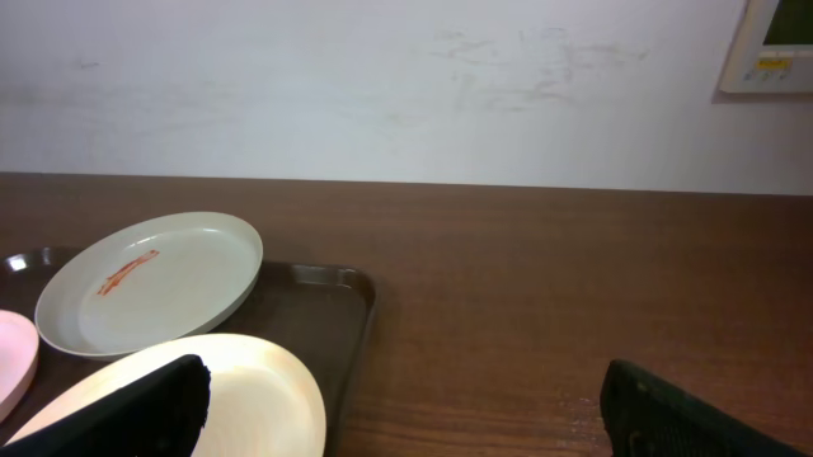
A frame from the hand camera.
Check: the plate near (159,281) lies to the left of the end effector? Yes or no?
Yes.
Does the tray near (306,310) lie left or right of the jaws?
Left.
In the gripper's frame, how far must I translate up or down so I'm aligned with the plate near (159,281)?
0.142 m down.
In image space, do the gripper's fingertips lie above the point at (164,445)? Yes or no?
Yes.
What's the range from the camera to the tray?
Approx. 0.376 m.
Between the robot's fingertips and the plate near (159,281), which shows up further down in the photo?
The robot's fingertips.
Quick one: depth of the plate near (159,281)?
Approx. 0.397 m.
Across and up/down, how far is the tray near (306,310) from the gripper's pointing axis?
0.089 m left, 0.154 m down.
